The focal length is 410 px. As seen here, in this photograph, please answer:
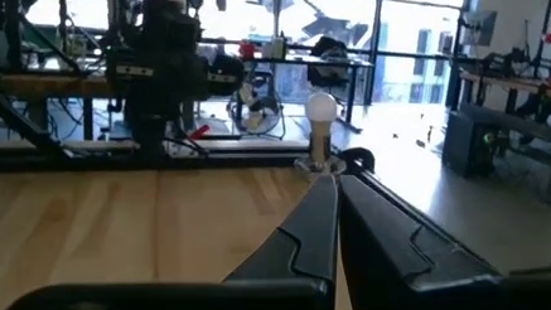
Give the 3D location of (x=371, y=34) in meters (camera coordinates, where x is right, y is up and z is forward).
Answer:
(1.171, 1.468, 4.854)

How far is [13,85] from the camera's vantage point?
1572mm

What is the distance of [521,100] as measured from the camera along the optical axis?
11.125ft

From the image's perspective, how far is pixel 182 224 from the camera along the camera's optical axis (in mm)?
556

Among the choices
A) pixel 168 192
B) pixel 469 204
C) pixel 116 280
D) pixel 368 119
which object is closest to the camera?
pixel 116 280

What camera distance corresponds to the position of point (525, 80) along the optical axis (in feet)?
10.675

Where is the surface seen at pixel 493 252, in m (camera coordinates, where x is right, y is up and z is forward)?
(1.195, -0.535, 2.197)

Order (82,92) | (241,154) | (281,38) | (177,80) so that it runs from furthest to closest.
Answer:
1. (281,38)
2. (82,92)
3. (241,154)
4. (177,80)

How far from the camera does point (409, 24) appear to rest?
487.8cm

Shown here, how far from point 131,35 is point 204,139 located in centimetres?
29.2

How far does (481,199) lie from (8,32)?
2938 millimetres

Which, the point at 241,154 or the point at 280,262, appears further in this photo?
the point at 241,154

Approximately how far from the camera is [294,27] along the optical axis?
470.9 cm

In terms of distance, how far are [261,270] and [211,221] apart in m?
0.521

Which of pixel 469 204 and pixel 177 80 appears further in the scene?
pixel 469 204

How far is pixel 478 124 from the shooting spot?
10.624ft

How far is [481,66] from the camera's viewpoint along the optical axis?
12.249 feet

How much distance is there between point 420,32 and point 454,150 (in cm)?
210.6

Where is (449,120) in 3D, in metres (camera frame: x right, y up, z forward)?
(1.555, 0.309, 3.549)

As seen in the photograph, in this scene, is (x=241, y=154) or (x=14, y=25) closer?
(x=241, y=154)

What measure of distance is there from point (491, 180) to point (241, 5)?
3.158 m

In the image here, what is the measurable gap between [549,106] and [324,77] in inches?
94.18

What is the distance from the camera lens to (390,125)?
468.7 centimetres
